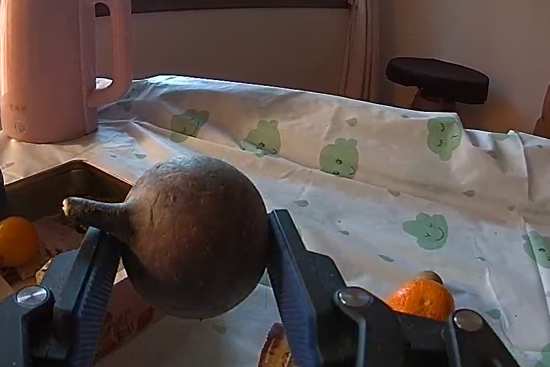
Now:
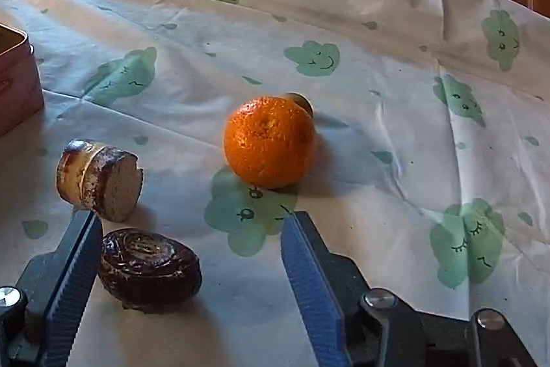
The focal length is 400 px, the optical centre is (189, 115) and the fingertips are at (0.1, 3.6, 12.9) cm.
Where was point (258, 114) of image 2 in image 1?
[416, 297]
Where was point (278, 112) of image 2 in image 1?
[431, 294]
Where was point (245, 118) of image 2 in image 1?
[406, 300]
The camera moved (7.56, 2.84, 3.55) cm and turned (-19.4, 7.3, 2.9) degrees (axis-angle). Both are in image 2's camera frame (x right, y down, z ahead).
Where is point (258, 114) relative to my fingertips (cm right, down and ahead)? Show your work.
Same point in image 1: (416, 297)
Lens distortion: too large to triangulate
Depth by eye ≈ 19.0 cm
Right of the camera = (x - centre x) × depth / focal length = (258 - 189) × 19.0 / 400 = 3.3 cm
Down from the camera = (y - centre y) × depth / focal length = (114 - 115) × 19.0 / 400 = 0.0 cm
From the fingertips = (right, down, depth) - fingertips = (3.3, 0.0, 19.0) - (0.1, 3.6, 12.9) = (3.2, -3.6, 6.1) cm
Would closing now pinch that exact spot? no
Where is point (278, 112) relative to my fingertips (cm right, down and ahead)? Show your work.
Same point in image 1: (431, 294)
Lens distortion: too large to triangulate
Depth by eye ≈ 18.8 cm
Right of the camera = (x - centre x) × depth / focal length = (278 - 189) × 18.8 / 400 = 4.2 cm
Down from the camera = (y - centre y) × depth / focal length = (112 - 115) × 18.8 / 400 = -0.1 cm
From the fingertips = (right, down, depth) - fingertips = (4.2, -0.1, 18.8) - (0.1, 3.6, 12.9) = (4.1, -3.7, 5.9) cm
Would closing now pinch that exact spot? no
